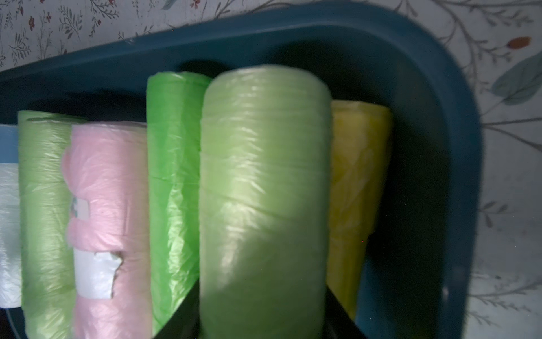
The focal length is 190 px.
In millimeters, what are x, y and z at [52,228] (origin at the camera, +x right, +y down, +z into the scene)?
(-131, 36, 119)

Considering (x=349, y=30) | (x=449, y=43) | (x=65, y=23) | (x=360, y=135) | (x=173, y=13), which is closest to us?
(x=349, y=30)

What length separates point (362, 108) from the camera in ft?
0.28

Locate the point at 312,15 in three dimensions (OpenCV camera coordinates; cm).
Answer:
(1.7, -4.9, 6.6)

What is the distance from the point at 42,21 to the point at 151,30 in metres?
0.21

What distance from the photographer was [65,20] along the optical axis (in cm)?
23.6

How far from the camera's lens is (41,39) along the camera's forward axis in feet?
0.85

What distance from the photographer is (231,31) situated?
7.8 centimetres

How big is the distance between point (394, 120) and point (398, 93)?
1.5 centimetres

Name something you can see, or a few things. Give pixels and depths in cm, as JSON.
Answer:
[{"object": "yellow roll", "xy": [360, 176], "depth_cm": 8.7}, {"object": "storage box", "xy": [424, 117], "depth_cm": 6.5}]

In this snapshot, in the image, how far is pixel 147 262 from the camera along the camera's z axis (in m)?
0.10

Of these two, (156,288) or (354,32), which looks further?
(156,288)

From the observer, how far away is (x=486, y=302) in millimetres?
111

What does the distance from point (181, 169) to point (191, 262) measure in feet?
0.13

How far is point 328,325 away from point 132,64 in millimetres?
150

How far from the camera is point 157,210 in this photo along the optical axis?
0.09 metres

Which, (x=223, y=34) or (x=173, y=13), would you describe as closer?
(x=223, y=34)

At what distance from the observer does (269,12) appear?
0.07m
